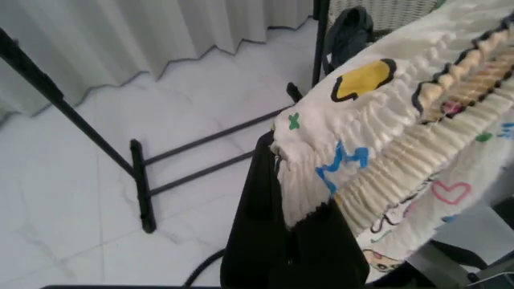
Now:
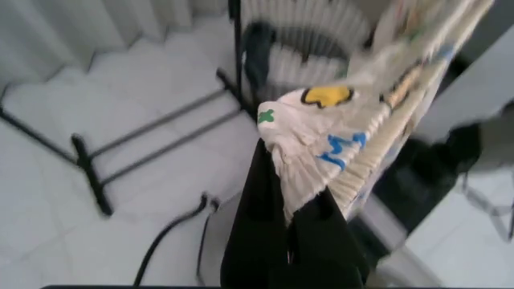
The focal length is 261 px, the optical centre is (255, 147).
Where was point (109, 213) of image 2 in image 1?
[151, 229]
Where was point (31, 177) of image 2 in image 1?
[88, 177]
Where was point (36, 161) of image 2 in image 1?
[95, 162]
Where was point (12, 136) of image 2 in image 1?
[81, 135]
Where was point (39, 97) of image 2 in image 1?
[112, 101]
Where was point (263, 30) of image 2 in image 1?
[360, 18]
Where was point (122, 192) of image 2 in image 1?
[168, 207]
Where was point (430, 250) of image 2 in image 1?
out of view
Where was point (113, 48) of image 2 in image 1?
[186, 59]
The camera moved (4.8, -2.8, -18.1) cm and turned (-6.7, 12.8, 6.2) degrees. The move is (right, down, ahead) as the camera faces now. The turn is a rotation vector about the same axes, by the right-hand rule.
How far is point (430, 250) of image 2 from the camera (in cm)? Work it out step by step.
In image 1: out of view, so can't triangulate
Depth ≈ 94.7 cm
